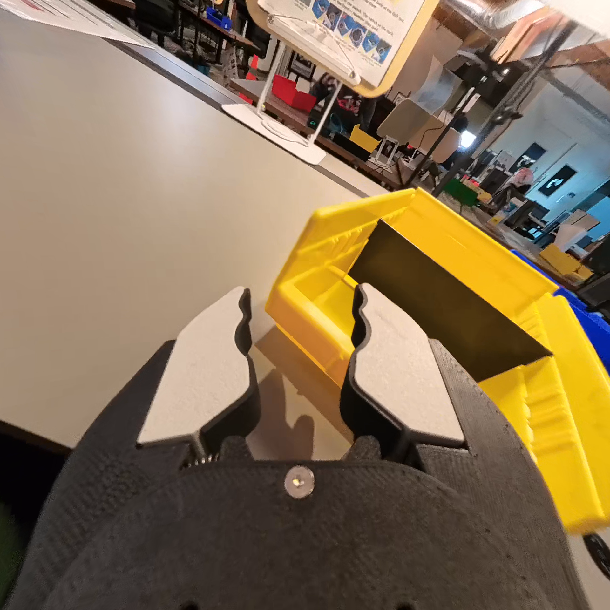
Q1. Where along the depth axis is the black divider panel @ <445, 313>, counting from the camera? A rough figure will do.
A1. ~26 cm.

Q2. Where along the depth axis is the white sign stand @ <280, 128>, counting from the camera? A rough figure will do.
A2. ~59 cm.

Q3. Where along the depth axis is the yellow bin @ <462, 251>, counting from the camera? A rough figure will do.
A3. ~34 cm.

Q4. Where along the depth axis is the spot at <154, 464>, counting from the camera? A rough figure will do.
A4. ~6 cm.

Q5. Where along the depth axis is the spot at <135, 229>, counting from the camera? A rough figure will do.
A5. ~22 cm.

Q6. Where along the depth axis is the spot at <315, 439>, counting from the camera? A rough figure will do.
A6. ~17 cm.

